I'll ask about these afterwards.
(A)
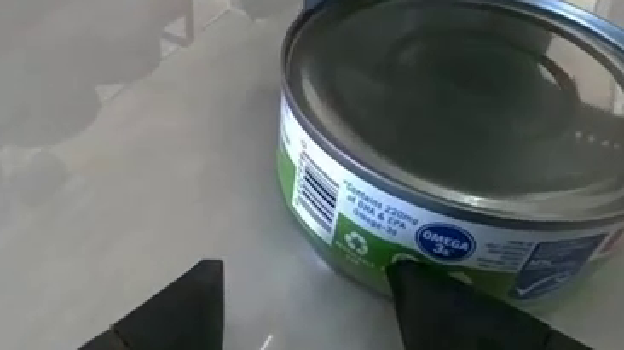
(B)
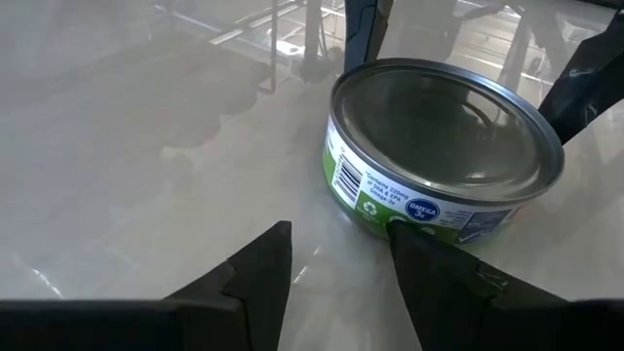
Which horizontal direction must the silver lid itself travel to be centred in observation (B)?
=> left
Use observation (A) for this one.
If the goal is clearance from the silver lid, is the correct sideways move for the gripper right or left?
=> left
